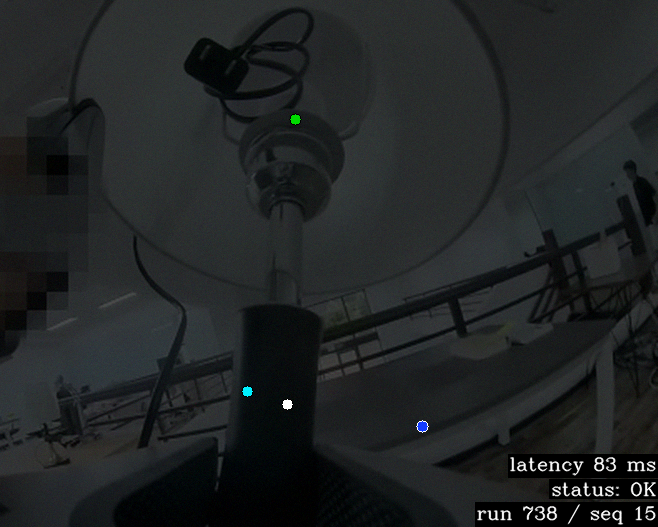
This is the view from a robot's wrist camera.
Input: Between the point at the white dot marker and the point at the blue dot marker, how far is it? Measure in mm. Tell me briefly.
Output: About 643 mm.
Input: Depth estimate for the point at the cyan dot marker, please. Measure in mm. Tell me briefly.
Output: Estimated at 82 mm.
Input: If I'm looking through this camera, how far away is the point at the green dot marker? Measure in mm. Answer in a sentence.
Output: Its depth is about 138 mm.
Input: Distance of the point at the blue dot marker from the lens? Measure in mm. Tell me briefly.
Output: Estimated at 556 mm.
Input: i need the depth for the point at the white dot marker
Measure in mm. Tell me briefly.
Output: 82 mm or so.
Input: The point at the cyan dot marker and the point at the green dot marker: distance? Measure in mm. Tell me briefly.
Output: ~142 mm
